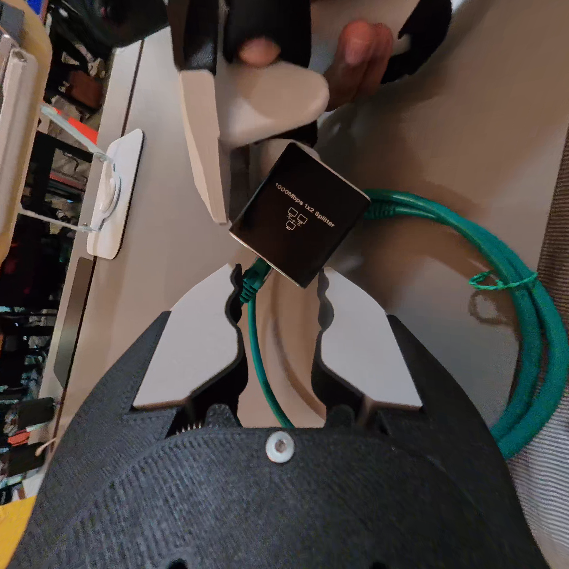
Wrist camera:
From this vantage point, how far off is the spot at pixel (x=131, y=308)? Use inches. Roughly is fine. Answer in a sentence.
From the viewpoint of this photo, the spot at pixel (x=131, y=308) is 13in away.

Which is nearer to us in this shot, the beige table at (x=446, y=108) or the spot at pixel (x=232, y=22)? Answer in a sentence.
Of the beige table at (x=446, y=108) and the spot at pixel (x=232, y=22), nearest the camera position is the spot at pixel (x=232, y=22).

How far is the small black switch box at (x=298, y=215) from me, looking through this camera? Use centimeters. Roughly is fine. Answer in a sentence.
In camera coordinates, the small black switch box at (x=298, y=215) has a depth of 12cm.

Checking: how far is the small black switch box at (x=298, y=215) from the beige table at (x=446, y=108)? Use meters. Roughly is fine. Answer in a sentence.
The actual distance between the small black switch box at (x=298, y=215) and the beige table at (x=446, y=108) is close to 0.11m.

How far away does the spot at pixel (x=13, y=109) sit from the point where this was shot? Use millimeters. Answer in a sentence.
The estimated depth of the spot at pixel (x=13, y=109) from the camera is 271mm.

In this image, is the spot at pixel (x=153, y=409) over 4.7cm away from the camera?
yes

